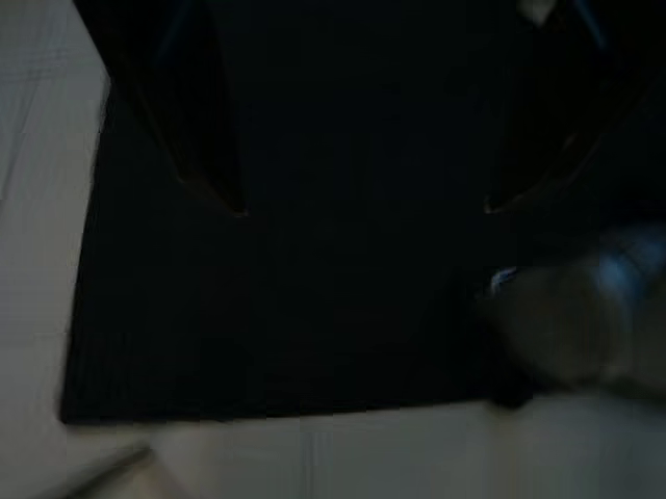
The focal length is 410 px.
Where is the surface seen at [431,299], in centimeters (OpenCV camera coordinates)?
(11.8, 5.1, 50.2)

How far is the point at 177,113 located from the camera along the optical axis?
68 millimetres

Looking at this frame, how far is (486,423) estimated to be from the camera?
0.484m

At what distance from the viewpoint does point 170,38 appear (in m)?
0.062

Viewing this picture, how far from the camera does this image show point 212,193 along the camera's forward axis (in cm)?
9.2

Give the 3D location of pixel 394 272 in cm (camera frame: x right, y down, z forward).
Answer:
(7.6, 1.8, 51.8)

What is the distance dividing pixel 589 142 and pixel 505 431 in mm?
494

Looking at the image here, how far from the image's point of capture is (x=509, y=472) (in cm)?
47.2

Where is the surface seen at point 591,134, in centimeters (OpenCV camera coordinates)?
(4.5, -2.2, 7.1)

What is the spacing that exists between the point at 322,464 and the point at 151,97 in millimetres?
527

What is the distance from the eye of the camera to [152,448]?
518 mm

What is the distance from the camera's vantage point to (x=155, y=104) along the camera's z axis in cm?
6.6

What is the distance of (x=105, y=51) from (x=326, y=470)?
0.536 m

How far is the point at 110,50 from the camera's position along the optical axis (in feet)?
0.199

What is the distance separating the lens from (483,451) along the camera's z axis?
48.2 cm
